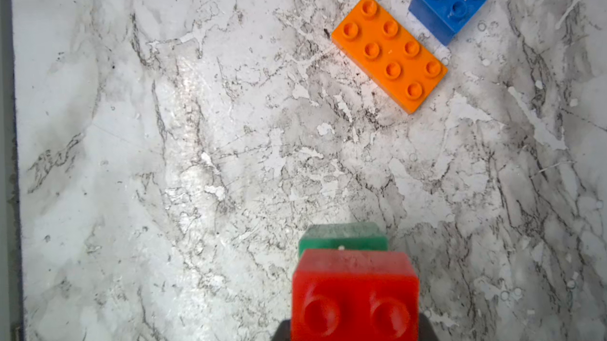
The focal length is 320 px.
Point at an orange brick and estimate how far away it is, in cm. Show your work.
Location: (376, 42)
Opposite edges: (347, 14), (429, 93)
Size in pixels = sqrt((429 - 347)^2 + (93 - 14)^2) = 114 px
Actual size ≈ 6.4 cm
Distance = focal length * actual size / size in pixels = 320 * 6.4 / 114 = 18.0 cm
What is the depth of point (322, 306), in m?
0.079
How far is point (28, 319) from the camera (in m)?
0.181
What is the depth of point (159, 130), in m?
0.189
